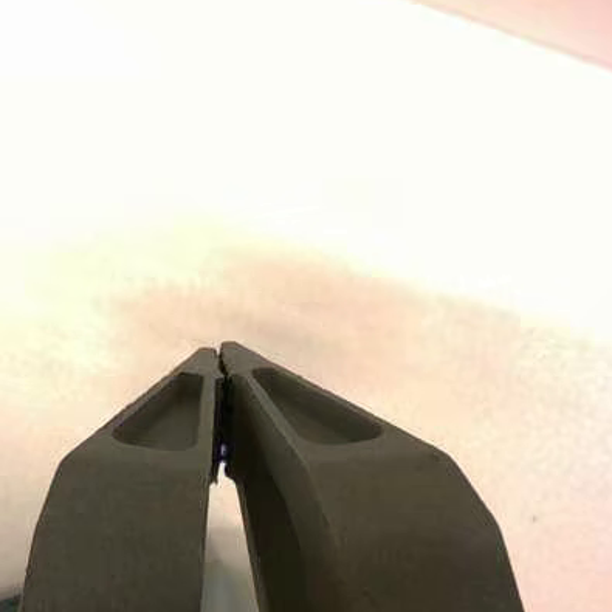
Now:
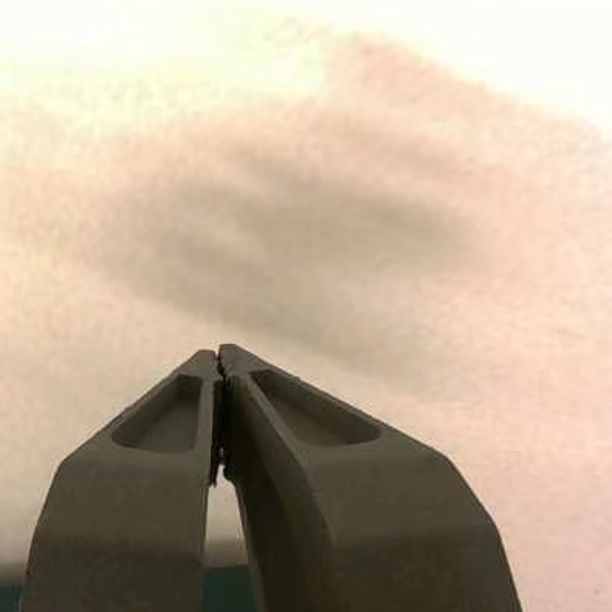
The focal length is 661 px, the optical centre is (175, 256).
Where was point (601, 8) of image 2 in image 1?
[332, 138]
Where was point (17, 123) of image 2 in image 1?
out of view
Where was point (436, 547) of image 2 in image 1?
on the gripper
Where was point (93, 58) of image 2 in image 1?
[41, 186]
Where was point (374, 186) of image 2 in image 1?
[223, 251]
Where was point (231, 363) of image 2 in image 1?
on the gripper
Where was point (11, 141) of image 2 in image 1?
out of view
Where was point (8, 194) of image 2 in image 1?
out of view
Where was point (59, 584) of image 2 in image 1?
on the gripper
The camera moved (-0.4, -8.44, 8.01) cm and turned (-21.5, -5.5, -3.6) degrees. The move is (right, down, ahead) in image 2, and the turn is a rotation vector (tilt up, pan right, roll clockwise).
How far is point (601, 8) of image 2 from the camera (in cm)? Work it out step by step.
Match in image 1: (332, 138)
Lens distortion: small
Without the rotation = (332, 138) rotated by (21.5, 5.5, 3.6) degrees = (449, -145)
Shift in y = -145 − 8 = -153 px
Pixels from centre = -145 − 256 = -401 px
Depth = (focal length × move down − pixels from centre × move ahead) / shift = (661 × (-8.44) − (-401) × 8.01) / (-153) = (-5578.84 − (-3212.01)) / (-153) = -2366.83 / (-153) = 15.5 cm
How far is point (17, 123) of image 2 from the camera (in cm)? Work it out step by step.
Match in image 1: out of view, so can't triangulate
Estimated depth ≈ 19.4 cm
